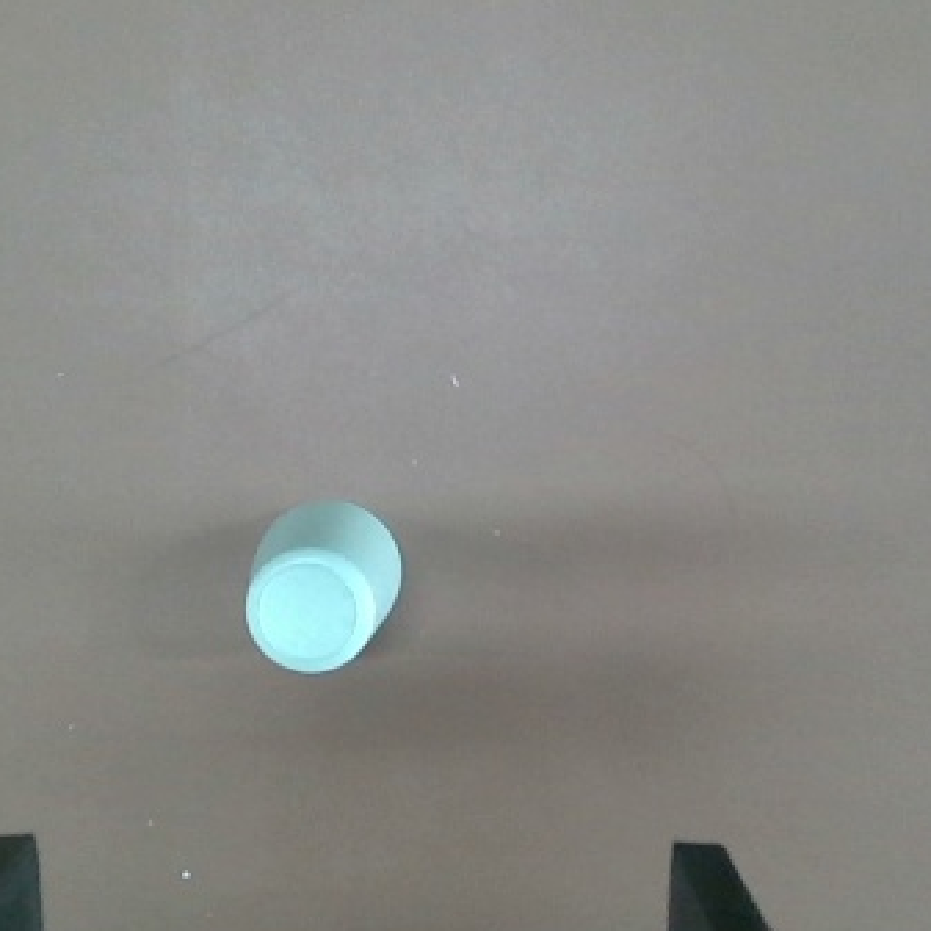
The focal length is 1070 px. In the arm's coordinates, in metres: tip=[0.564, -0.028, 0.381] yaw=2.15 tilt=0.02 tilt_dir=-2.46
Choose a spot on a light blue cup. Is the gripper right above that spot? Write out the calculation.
Light blue cup: pixel (324, 587)
Going straight down, the gripper lands at: (411, 526)
Error right in the picture ≈ -0.035 m
Error up in the picture ≈ -0.013 m
Picture right, in the arm's axes = (cos(yaw), sin(yaw)) = (cos(2.15), sin(2.15)) = (-0.547, 0.837)
Picture up, in the arm's axes = (-sin(yaw), cos(yaw)) = (-0.837, -0.547)
Move = error right · picture right + error up · picture up = -0.035 · (-0.547, 0.837) + (-0.013) · (-0.837, -0.547) = (0.030, -0.022) m
Target = tip + move = (0.564, -0.028) + (0.030, -0.022) = (0.594, -0.050) m
Length of the move = √(0.030² + (-0.022)²) = 0.037 m
Lined up (within 0.02 m)? 0.037 ≥ 0.02, so no
